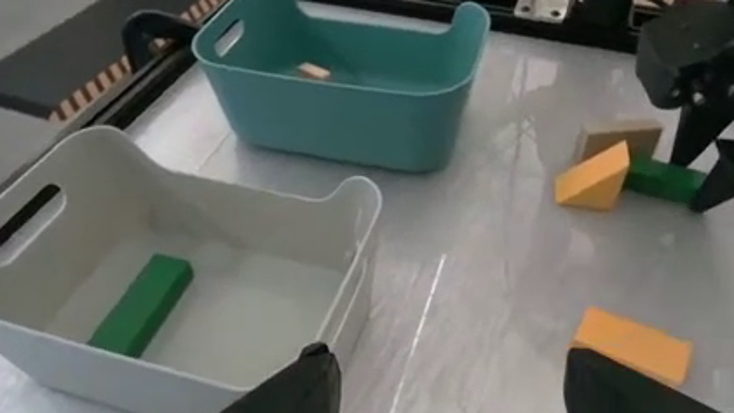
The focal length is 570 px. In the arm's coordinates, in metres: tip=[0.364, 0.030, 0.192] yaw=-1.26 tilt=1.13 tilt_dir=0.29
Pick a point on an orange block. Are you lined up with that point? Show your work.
Orange block: pixel (633, 344)
Where the gripper would land if it went straight down: below the image
Error right in the image ≈ 0.128 m
Error up in the image ≈ 0.138 m
Image right, in the arm's axes = (cos(yaw), sin(yaw)) = (cos(-1.26), sin(-1.26)) = (0.306, -0.952)
Image up, in the arm's axes = (-sin(yaw), cos(yaw)) = (0.952, 0.306)
Move = error right · image right + error up · image up = 0.128 · (0.306, -0.952) + 0.138 · (0.952, 0.306) = (0.171, -0.080) m
New position = tip + move = (0.364, 0.030) + (0.171, -0.080) = (0.535, -0.050) m
Length of the move = √(0.171² + (-0.080)²) = 0.189 m
Lined up (within 0.02 m)? 0.189 ≥ 0.02, so no
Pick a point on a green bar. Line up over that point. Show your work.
Green bar: pixel (129, 326)
Where the gripper would land if it went straight down: below the image
Error right in the image ≈ -0.171 m
Error up in the image ≈ 0.152 m
Image right, in the arm's axes = (cos(yaw), sin(yaw)) = (cos(-1.26), sin(-1.26)) = (0.306, -0.952)
Image up, in the arm's axes = (-sin(yaw), cos(yaw)) = (0.952, 0.306)
Move = error right · image right + error up · image up = -0.171 · (0.306, -0.952) + 0.152 · (0.952, 0.306) = (0.092, 0.209) m
New position = tip + move = (0.364, 0.030) + (0.092, 0.209) = (0.456, 0.239) m
Length of the move = √(0.092² + 0.209²) = 0.228 m
Lined up already (within 0.02 m)? 0.228 ≥ 0.02, so no
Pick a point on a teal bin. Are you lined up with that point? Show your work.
Teal bin: pixel (373, 117)
Where the gripper would land if it went straight down: below the image
Error right in the image ≈ -0.029 m
Error up in the image ≈ 0.300 m
Image right, in the arm's axes = (cos(yaw), sin(yaw)) = (cos(-1.26), sin(-1.26)) = (0.306, -0.952)
Image up, in the arm's axes = (-sin(yaw), cos(yaw)) = (0.952, 0.306)
Move = error right · image right + error up · image up = -0.029 · (0.306, -0.952) + 0.300 · (0.952, 0.306) = (0.277, 0.119) m
New position = tip + move = (0.364, 0.030) + (0.277, 0.119) = (0.641, 0.149) m
Length of the move = √(0.277² + 0.119²) = 0.301 m
Lined up (within 0.02 m)? 0.301 ≥ 0.02, so no
